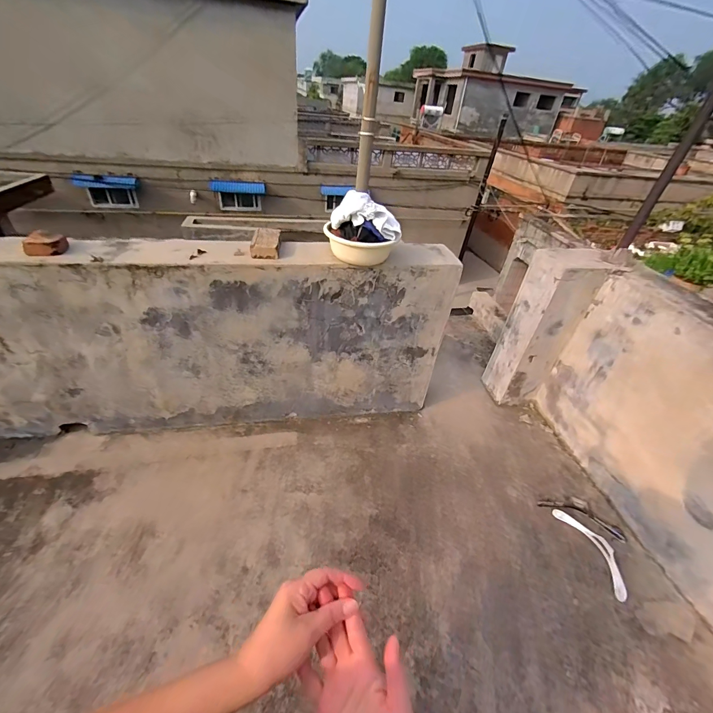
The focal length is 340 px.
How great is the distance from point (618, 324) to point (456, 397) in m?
0.966

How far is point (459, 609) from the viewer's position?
1288mm

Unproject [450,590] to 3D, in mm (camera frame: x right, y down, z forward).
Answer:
(371, 922, 1337)

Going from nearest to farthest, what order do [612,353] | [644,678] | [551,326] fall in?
1. [644,678]
2. [612,353]
3. [551,326]

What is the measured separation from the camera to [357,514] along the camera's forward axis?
1551 mm

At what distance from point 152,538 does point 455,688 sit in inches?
48.58

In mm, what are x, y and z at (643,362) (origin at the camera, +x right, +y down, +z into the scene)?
(1320, 27, 1553)

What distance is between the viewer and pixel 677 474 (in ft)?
4.701

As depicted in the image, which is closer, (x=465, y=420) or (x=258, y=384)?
(x=258, y=384)

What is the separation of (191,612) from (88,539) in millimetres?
540

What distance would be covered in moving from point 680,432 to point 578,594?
0.795 m

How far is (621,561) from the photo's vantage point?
151.7 cm

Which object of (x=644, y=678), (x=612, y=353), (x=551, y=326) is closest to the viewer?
(x=644, y=678)

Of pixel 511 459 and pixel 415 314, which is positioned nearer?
pixel 415 314

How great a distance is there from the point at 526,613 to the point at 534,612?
0.036 m

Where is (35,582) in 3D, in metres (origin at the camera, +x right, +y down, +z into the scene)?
(-1.176, 0.829, 1.241)

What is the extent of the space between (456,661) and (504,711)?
0.175 meters

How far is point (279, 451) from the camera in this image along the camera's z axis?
1756 millimetres

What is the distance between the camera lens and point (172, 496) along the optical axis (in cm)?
154.5

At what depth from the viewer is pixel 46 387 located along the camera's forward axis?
5.064 ft

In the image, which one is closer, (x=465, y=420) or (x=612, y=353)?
(x=612, y=353)

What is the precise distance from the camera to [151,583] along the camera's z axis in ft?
4.163

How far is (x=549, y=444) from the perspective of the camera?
2.042 meters
